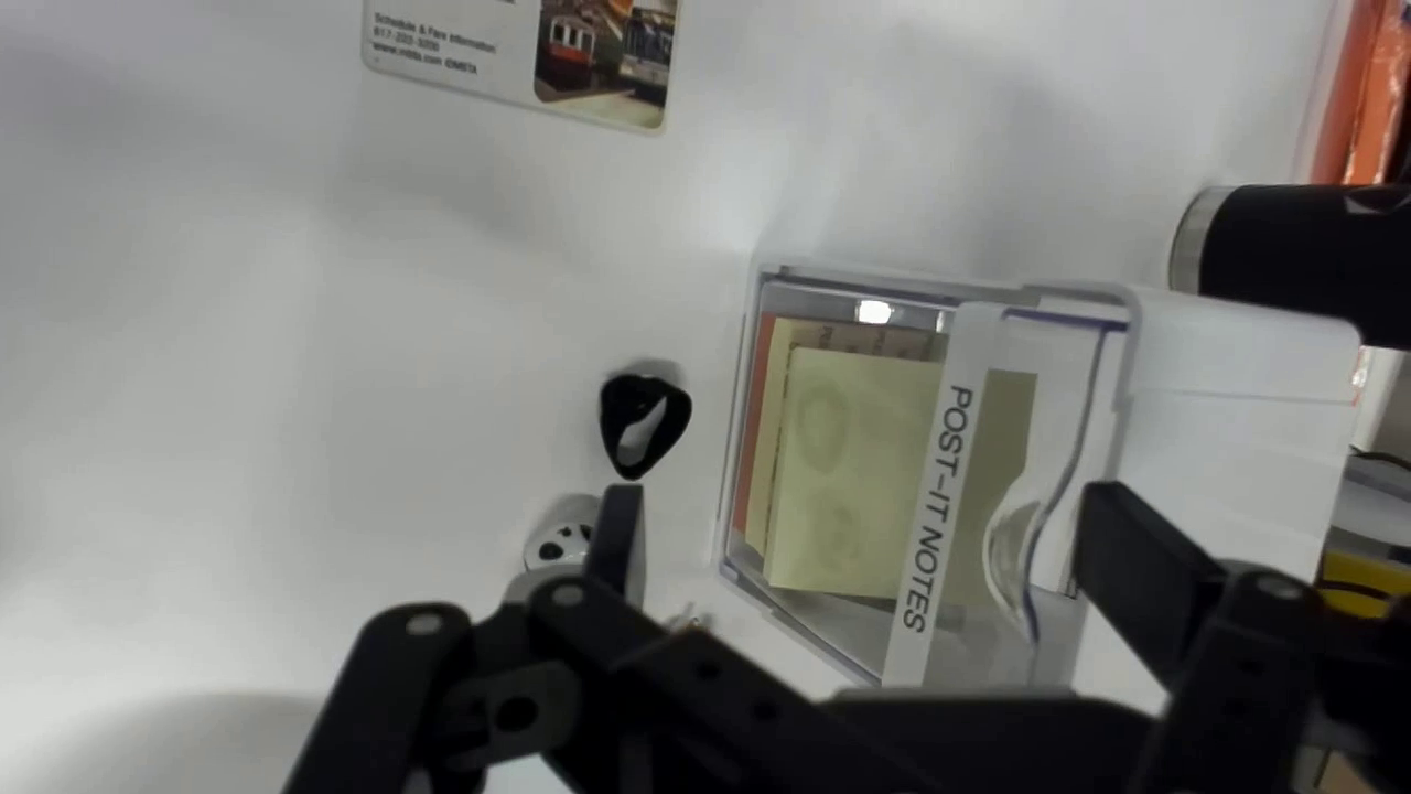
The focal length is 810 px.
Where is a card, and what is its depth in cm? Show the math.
Position in the image: (560, 56)
Edge pixels: (368, 65), (669, 65)
Size in pixels = 669 - 368 = 301 px
True size ≈ 8.3 cm
Depth = focal length × true size / size in pixels = 810 × 8.3 / 301 = 22.3 cm
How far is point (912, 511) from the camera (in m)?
0.201
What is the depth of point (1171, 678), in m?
0.131
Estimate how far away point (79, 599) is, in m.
0.192
